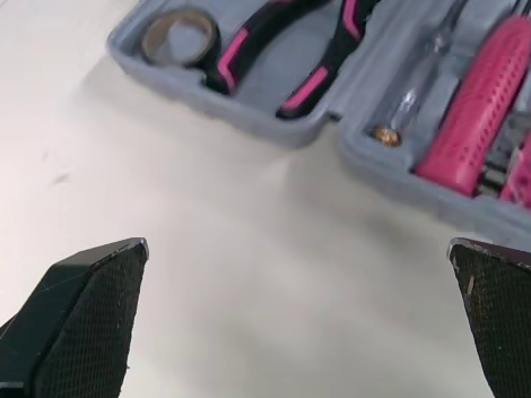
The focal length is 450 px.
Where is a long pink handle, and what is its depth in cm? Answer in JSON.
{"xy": [452, 163], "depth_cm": 17.5}
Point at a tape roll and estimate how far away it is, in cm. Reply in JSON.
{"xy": [156, 49], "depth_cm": 23.1}
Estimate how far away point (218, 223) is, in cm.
19.6
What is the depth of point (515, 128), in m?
0.19
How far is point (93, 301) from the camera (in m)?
0.07
